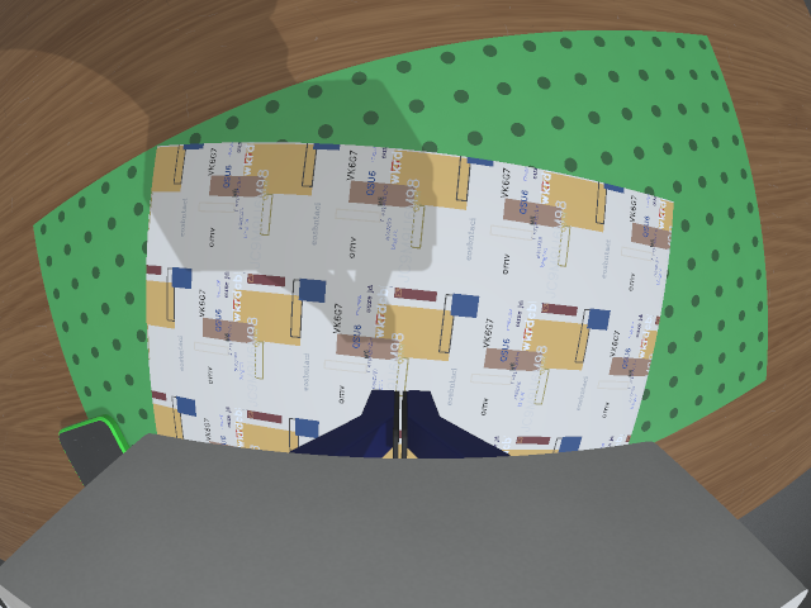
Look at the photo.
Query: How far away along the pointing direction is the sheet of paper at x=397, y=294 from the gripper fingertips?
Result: ~1.5 inches
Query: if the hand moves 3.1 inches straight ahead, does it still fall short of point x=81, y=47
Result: No
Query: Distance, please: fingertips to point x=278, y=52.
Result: ~7.5 inches
